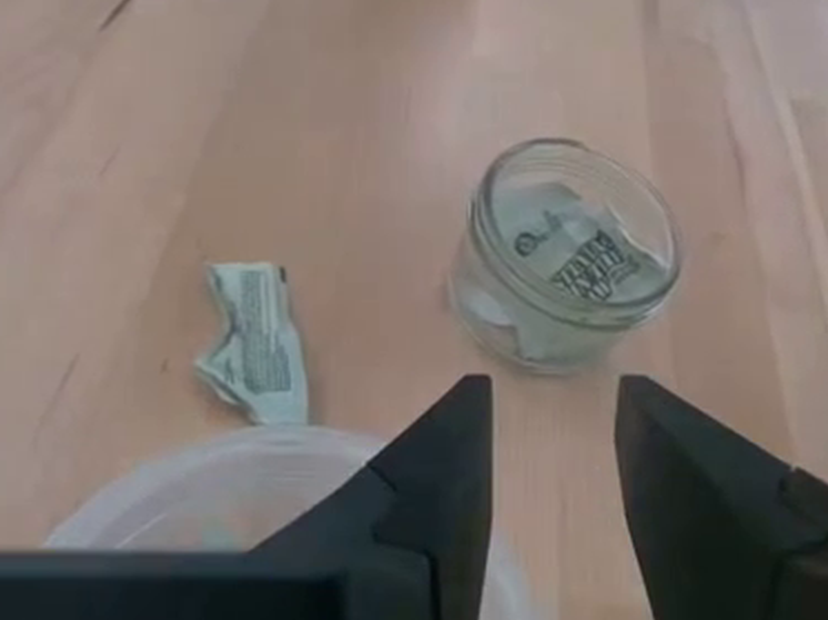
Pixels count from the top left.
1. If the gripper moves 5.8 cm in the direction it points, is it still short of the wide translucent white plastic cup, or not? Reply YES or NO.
NO
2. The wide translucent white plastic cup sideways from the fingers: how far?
7.3 cm to the left
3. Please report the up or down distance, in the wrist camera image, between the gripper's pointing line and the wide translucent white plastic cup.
4.0 cm down
